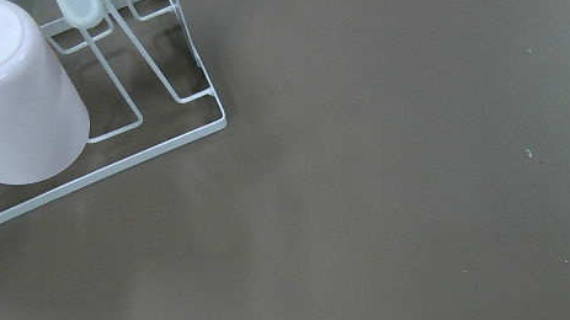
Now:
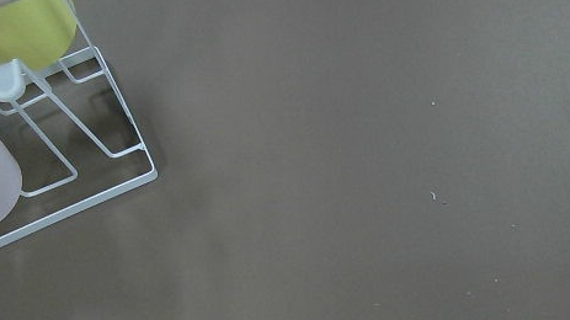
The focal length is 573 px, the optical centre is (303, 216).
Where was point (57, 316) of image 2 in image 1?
[121, 272]
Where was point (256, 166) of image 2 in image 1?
[334, 116]
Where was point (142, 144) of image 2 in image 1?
[211, 89]
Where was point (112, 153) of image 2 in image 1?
[180, 97]
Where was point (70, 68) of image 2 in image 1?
[134, 4]
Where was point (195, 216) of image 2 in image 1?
[267, 168]
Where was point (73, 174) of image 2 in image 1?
[138, 119]
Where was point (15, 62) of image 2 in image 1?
out of view
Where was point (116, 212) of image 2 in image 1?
[183, 162]
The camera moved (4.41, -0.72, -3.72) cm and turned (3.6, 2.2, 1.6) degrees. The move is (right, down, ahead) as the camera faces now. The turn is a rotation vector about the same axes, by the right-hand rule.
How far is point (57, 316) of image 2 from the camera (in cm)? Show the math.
Same point in image 1: (121, 272)
Lens distortion: small
Corrected for the turn = (121, 272) rotated by (-3.6, -2.2, -1.6) degrees = (97, 315)
Disparity in x = 97 − 57 = 40 px
Pixels from centre = 97 − 303 = -206 px
Depth = (focal length × move right − pixels from centre × move ahead) ÷ disparity = (573 × 4.41 − (-206) × (-3.72)) ÷ 40 = (2526.93 − 766.32) ÷ 40 = 1760.61 ÷ 40 = 44.0 cm
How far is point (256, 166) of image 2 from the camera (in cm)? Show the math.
Same point in image 1: (334, 116)
Lens distortion: small
Corrected for the turn = (334, 116) rotated by (-3.6, -2.2, -1.6) degrees = (310, 152)
Disparity in x = 310 − 256 = 54 px
Pixels from centre = 310 − 303 = 7 px
Depth = (focal length × move right − pixels from centre × move ahead) ÷ disparity = (573 × 4.41 − 7 × (-3.72)) ÷ 54 = (2526.93 − (-26.04)) ÷ 54 = 2552.97 ÷ 54 = 47.3 cm
